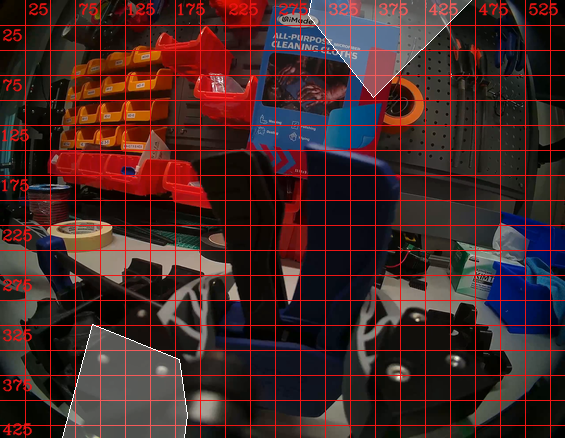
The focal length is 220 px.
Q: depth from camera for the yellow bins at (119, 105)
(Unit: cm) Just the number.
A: 51.6
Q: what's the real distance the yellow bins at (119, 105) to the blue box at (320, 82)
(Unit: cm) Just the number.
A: 56.6
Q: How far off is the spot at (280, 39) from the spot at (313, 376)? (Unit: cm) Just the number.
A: 36.2
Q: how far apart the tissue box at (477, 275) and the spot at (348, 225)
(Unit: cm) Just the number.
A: 42.3
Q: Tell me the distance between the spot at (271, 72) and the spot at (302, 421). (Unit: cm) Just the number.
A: 37.1
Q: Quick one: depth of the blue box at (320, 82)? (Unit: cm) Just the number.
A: 27.0
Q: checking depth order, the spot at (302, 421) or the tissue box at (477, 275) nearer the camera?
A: spot at (302, 421)
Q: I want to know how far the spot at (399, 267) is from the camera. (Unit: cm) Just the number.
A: 38.8
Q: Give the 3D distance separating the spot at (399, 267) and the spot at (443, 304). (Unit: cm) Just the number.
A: 10.5
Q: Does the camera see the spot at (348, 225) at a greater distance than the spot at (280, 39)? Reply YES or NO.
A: NO.
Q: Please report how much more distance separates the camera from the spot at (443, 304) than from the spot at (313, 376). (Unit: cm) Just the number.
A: 20.0
